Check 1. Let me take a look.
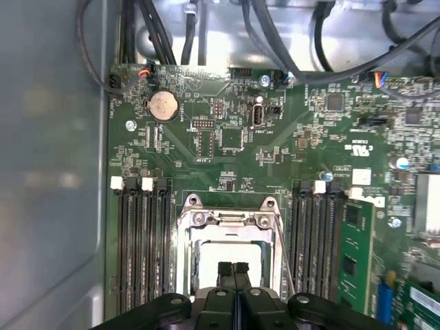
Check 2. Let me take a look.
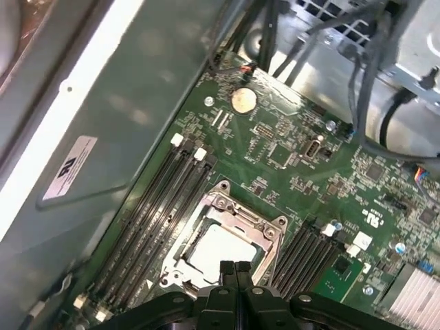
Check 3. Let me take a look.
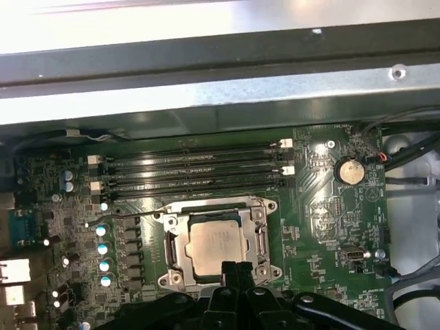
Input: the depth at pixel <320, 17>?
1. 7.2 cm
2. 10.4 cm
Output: 1
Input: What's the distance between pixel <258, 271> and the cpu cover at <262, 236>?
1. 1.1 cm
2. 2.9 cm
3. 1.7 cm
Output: 2
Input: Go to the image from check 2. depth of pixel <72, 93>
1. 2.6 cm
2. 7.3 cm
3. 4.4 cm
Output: 2
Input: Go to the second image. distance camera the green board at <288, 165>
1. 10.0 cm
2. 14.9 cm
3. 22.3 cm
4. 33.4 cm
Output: 3
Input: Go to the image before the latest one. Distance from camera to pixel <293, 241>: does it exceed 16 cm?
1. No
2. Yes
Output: 2
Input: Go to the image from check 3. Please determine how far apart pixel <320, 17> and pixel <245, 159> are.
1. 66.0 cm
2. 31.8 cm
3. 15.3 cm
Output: 3
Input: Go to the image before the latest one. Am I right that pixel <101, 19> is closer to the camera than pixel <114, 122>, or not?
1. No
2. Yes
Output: 2
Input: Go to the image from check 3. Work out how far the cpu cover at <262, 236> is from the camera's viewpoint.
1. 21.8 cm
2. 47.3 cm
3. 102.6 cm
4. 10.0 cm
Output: 1
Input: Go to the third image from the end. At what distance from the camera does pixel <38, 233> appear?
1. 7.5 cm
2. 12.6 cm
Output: 2
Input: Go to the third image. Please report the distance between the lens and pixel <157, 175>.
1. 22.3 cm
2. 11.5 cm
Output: 1
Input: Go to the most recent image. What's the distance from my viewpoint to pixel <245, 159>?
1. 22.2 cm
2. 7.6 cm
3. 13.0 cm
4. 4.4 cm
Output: 1
